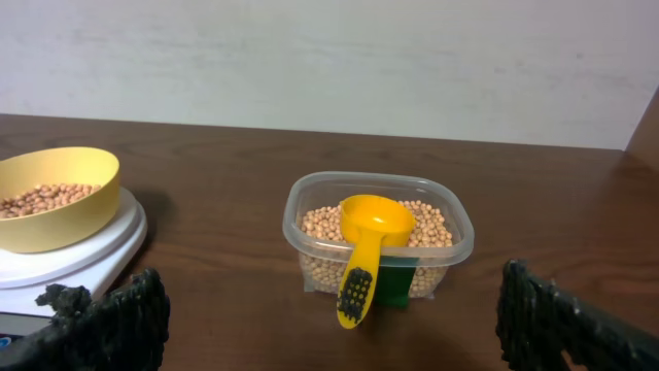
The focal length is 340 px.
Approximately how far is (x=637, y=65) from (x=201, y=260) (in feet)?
2.373

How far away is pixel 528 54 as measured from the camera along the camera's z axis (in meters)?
0.538

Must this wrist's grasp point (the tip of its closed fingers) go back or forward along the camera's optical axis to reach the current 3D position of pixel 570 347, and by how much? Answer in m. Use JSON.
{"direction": "back", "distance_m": 0.031}

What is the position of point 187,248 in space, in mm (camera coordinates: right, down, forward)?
(-143, 67, 344)

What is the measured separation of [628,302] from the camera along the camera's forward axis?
301 mm

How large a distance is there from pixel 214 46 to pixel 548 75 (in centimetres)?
55.4

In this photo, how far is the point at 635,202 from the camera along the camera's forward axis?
45.6 cm

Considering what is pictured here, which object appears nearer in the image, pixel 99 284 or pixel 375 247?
pixel 375 247

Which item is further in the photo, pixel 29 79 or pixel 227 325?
pixel 29 79

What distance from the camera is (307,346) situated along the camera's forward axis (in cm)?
25.8

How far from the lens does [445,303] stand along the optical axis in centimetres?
29.7

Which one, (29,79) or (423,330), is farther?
(29,79)

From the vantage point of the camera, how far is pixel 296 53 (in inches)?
21.32

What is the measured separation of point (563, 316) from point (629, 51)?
2.244 ft

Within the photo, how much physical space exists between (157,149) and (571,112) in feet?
2.337

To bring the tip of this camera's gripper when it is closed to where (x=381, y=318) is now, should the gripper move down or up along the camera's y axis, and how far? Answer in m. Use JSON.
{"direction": "down", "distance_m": 0.079}

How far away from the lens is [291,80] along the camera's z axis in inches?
22.22

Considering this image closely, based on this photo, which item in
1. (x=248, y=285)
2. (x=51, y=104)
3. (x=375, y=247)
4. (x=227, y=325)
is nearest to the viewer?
(x=375, y=247)

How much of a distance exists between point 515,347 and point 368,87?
529 mm

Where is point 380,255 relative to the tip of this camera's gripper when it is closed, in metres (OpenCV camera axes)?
(0.040, 0.018, 0.152)

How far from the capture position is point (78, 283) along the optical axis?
27.0 centimetres

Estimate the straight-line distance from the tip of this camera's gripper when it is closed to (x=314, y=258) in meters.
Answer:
0.168

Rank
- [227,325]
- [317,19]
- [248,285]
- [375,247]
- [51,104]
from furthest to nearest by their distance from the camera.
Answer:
[51,104] → [317,19] → [248,285] → [227,325] → [375,247]

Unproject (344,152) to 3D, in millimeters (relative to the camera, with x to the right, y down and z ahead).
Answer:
(30, -52, 548)

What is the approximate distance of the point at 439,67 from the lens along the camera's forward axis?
1.807ft

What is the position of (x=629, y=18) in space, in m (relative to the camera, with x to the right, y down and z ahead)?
(0.466, -0.254, 0.510)

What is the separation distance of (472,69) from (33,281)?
61.6 centimetres
